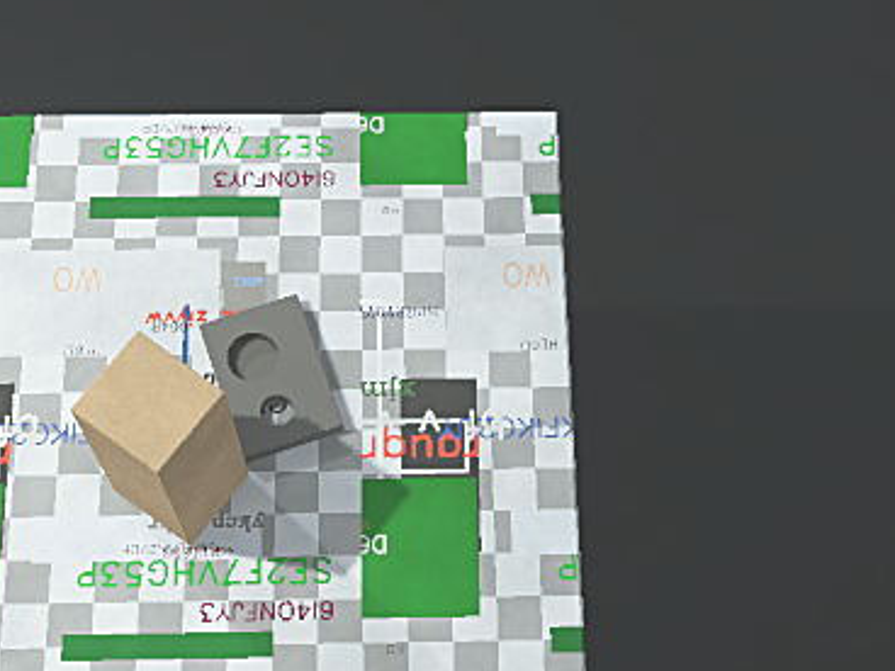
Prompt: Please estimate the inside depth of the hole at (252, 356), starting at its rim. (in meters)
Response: roughly 0.011 meters

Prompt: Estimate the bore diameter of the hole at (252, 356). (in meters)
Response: roughly 0.034 meters

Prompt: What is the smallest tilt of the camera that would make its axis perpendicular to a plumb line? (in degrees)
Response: roughly 68°

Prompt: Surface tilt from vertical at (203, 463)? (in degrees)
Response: roughly 0°

